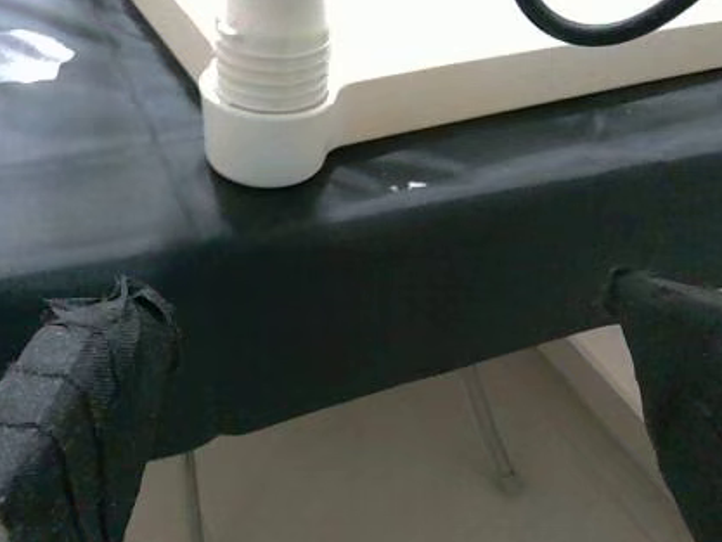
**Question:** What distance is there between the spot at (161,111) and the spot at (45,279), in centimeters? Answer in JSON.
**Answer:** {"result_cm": 11}

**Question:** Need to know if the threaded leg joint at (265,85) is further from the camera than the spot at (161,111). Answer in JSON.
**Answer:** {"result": false}

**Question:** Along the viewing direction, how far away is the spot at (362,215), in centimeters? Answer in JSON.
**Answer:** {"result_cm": 31}

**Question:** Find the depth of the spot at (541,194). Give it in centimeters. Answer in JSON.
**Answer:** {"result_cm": 35}

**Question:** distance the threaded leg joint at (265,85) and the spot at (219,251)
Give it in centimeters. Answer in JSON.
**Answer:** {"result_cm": 7}

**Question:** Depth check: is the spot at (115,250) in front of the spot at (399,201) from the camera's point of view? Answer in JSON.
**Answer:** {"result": true}

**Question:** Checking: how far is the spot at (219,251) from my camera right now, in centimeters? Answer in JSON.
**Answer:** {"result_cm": 28}

